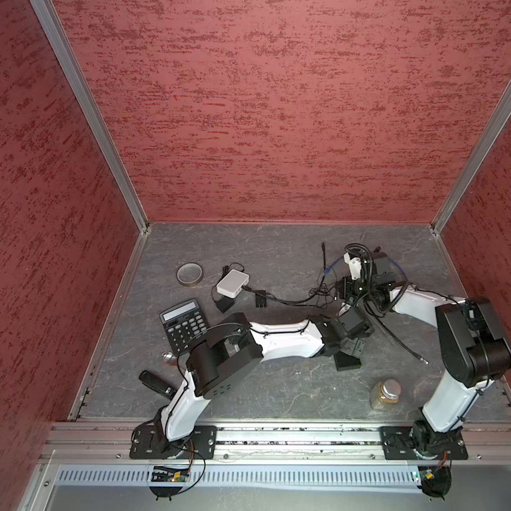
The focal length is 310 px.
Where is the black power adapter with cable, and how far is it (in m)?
(223, 303), 0.986 m
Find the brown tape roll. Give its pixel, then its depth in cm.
(188, 274), 108.1 cm
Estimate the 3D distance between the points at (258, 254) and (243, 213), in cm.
20.0
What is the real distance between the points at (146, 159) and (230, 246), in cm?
41.5
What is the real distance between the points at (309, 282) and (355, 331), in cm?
38.6
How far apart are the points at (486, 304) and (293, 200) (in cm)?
77.6
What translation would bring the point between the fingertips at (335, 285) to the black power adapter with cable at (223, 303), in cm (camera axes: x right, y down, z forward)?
-36.0, 5.8, -0.4
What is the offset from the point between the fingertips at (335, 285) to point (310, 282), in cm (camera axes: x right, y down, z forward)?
-7.1, -0.1, 8.6
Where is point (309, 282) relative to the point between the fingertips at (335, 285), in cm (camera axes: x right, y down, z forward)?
-7.4, 0.0, 8.9
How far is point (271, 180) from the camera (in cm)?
111.0
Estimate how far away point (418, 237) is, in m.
1.208
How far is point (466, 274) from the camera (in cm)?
110.7
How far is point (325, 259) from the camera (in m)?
1.131
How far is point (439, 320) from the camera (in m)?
0.539
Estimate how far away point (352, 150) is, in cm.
101.4
